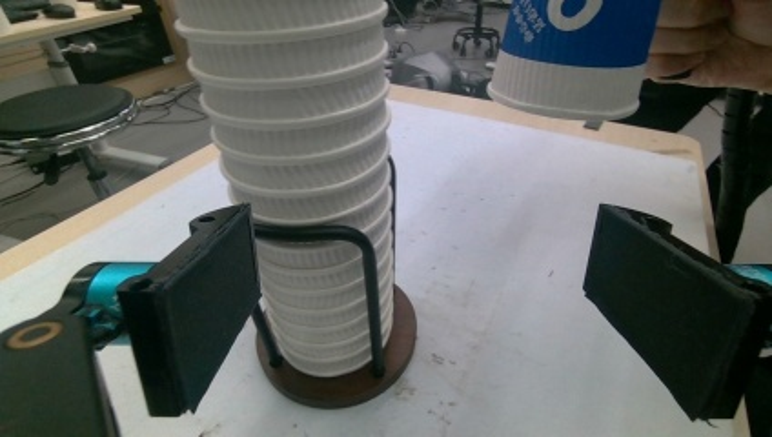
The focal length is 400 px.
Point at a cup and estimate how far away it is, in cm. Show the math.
Location: (574, 44)
Endpoints: (501, 48), (643, 62)
Span in the image = √((643 − 501)² + (62 − 48)²) = 143 px
Real span ≈ 6.4 cm
Depth = focal length × real span / span in the image = 400 × 6.4 / 143 = 17.9 cm
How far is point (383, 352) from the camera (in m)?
0.23
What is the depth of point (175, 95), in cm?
243.4
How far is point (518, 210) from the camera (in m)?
0.38
